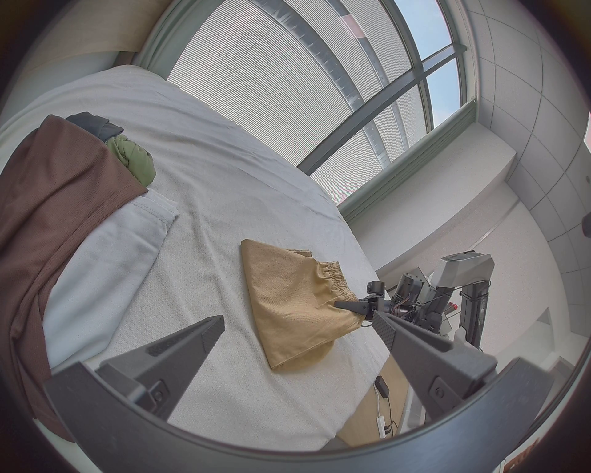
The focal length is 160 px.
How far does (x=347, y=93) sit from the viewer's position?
1.04 m

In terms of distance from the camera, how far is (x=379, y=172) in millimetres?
1733

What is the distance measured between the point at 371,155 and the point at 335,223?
1.06 metres

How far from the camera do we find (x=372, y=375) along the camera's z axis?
1.219ft

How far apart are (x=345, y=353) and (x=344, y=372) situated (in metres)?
0.06

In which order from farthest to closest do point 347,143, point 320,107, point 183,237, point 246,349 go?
point 347,143
point 320,107
point 183,237
point 246,349

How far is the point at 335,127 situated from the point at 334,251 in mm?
1246

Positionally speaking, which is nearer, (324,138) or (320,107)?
(320,107)

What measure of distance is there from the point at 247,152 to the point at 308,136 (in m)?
0.88

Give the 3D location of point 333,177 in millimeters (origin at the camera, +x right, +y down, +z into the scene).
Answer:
(410, -649, 1647)

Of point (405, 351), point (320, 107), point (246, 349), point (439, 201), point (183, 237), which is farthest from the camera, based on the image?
point (439, 201)

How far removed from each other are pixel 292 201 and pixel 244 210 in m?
0.34

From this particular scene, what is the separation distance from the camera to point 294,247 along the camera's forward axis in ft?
1.61

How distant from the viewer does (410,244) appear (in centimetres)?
169.4

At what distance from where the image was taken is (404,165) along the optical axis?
1.60 meters

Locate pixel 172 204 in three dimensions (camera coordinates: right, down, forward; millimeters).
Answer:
(-222, -59, 242)

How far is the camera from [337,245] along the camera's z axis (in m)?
0.80

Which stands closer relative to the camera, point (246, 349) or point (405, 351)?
point (405, 351)

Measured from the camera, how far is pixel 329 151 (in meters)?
1.36

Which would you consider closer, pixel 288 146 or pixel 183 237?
pixel 183 237

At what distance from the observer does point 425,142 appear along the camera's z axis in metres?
1.39

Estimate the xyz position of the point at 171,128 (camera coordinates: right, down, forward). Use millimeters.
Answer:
(-377, -331, 348)

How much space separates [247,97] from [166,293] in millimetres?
1288
